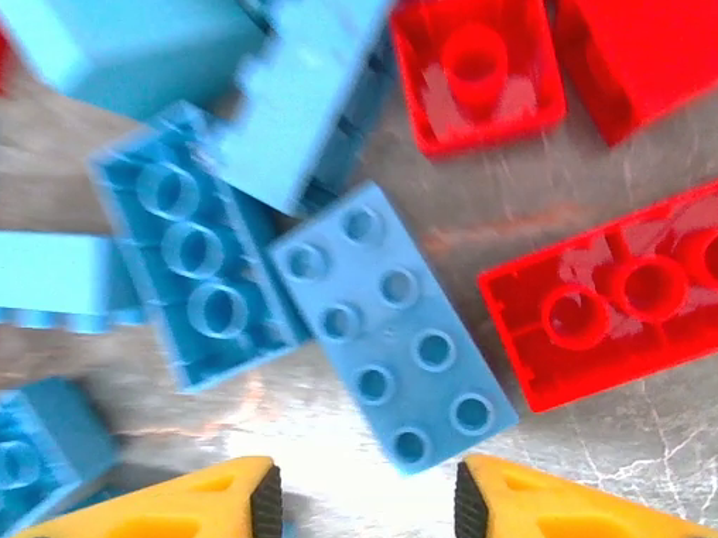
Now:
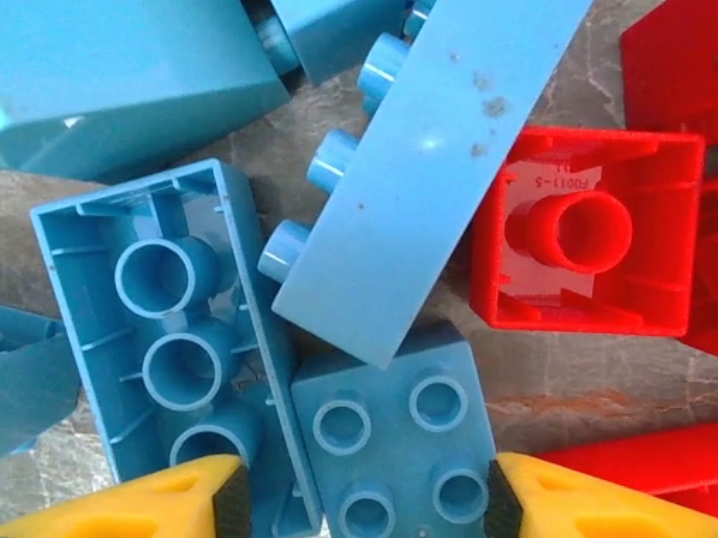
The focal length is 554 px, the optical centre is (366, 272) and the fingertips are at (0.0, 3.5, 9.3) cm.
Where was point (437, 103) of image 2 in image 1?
[309, 27]
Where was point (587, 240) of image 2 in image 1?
[478, 65]
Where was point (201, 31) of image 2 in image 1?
out of view
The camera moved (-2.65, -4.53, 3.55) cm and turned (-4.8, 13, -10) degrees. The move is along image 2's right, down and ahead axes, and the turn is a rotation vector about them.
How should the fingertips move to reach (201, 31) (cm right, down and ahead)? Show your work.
In image 1: out of view, so can't triangulate
Depth by eye ≈ 8.4 cm
Right of the camera = (x - centre x) · depth / focal length = (201 - 366) · 8.4 / 554 = -2.5 cm
Down from the camera = (y - centre y) · depth / focal length = (31 - 272) · 8.4 / 554 = -3.7 cm
Offset = (right, down, depth) - fingertips = (-2.5, -3.7, 8.4) - (0.0, 3.5, 9.3) = (-2.5, -7.2, -0.9) cm
Between the fingers? no
